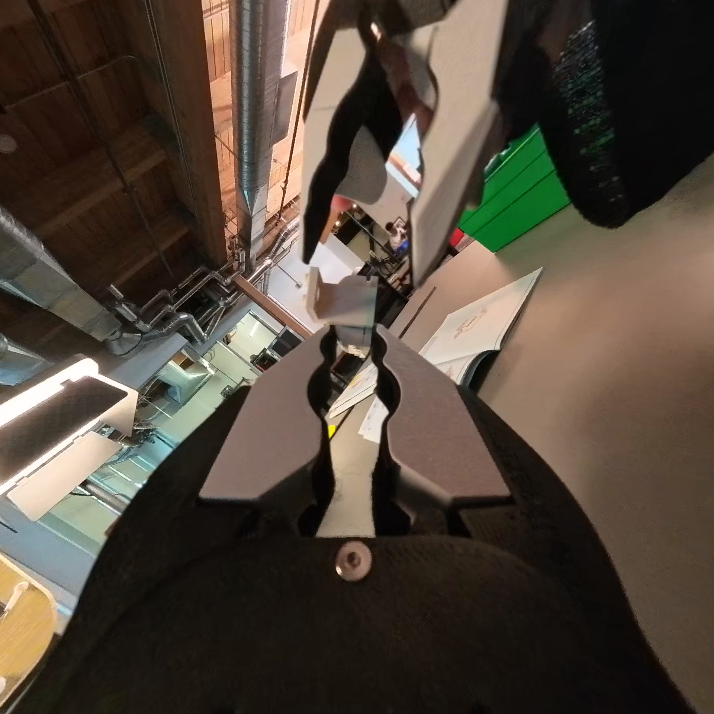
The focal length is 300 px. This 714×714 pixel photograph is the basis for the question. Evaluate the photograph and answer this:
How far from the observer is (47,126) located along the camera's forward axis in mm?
2258

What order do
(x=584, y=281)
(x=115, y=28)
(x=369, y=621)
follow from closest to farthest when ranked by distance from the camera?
(x=369, y=621)
(x=584, y=281)
(x=115, y=28)

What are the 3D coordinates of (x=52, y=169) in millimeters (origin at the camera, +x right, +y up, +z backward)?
(-2526, 1557, -2486)

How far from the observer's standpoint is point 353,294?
125 millimetres

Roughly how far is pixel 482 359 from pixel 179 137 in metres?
3.767

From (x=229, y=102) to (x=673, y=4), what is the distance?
4.321 m

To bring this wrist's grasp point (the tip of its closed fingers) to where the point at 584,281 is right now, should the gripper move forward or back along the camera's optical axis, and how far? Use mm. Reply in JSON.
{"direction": "forward", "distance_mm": 106}

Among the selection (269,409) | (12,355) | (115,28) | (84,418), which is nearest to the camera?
(269,409)

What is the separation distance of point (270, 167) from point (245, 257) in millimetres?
1756

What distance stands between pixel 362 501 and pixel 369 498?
14 mm

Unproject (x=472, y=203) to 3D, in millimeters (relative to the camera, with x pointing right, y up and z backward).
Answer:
(54, 72, -141)

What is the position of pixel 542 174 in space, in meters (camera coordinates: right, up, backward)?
(0.240, 0.236, -0.388)

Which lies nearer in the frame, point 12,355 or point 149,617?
point 149,617

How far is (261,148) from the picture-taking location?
10.181ft

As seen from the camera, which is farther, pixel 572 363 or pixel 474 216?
pixel 474 216

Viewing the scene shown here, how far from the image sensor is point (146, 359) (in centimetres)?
453.0

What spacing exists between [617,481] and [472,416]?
0.349 feet

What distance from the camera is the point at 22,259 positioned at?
83.69 inches

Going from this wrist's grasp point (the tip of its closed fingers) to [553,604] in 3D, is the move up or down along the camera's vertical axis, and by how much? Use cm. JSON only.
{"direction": "down", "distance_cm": 5.3}

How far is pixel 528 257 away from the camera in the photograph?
39.1cm

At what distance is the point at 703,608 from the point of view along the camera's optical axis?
0.093 m

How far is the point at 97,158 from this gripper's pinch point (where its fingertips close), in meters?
3.799

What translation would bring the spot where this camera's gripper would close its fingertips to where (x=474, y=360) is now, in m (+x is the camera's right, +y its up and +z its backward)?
(0.109, -0.019, -0.128)

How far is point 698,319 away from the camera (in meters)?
0.156

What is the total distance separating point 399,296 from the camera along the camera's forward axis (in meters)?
2.468

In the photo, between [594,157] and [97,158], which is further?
[97,158]

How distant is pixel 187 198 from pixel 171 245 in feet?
2.984
